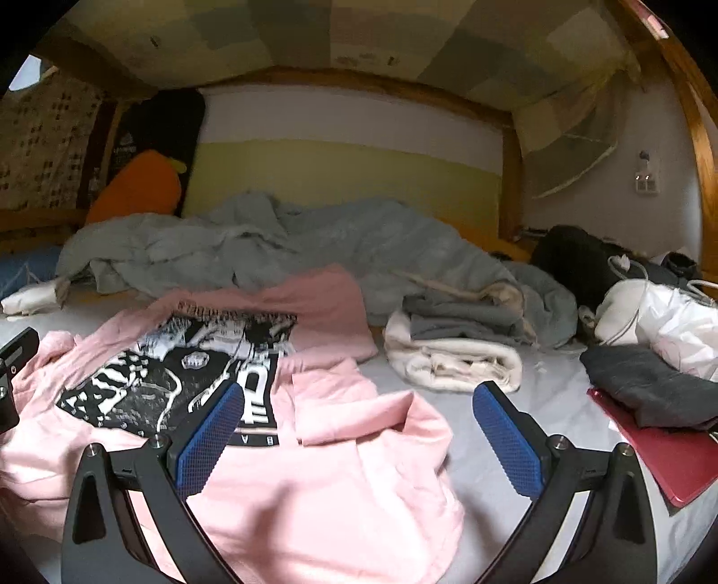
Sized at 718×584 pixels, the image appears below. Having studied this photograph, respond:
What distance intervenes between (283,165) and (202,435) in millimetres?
1157

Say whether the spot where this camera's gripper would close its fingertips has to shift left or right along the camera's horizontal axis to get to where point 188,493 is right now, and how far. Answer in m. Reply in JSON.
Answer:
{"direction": "left", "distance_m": 0.050}

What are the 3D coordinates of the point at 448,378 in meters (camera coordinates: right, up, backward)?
(0.105, -0.086, -0.303)

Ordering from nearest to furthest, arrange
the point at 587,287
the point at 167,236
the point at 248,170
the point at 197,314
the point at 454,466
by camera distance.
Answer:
the point at 454,466 < the point at 197,314 < the point at 587,287 < the point at 167,236 < the point at 248,170

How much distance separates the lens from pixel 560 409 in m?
0.235

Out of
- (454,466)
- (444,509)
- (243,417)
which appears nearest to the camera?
(444,509)

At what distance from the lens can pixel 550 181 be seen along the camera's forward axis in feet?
2.703

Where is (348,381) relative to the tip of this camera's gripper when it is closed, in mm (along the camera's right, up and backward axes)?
(-11, -40, -137)

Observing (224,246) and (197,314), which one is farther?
(224,246)

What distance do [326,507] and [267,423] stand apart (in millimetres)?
94

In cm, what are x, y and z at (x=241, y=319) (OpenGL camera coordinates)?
(-19.3, -2.4, -42.4)

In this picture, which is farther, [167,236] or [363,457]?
[167,236]

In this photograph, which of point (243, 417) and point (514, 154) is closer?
point (243, 417)

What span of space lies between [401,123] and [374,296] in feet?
3.115

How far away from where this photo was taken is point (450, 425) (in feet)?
0.762

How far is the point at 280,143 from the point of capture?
988 mm

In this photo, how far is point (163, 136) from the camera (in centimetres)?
80.6

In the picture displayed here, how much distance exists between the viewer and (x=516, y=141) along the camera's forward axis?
1.003 m

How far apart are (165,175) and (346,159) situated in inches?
30.44

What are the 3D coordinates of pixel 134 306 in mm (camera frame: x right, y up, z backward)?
(-478, -4, -445)

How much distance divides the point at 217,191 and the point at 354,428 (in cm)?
115.2

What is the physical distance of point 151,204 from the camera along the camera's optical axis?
0.804 meters

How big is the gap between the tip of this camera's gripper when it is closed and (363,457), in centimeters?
8.8

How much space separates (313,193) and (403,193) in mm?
384

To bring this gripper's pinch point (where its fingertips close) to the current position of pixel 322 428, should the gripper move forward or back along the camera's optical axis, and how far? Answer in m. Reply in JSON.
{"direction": "forward", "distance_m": 0.058}

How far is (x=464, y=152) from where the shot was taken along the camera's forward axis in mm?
1095

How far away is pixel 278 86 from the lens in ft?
2.965
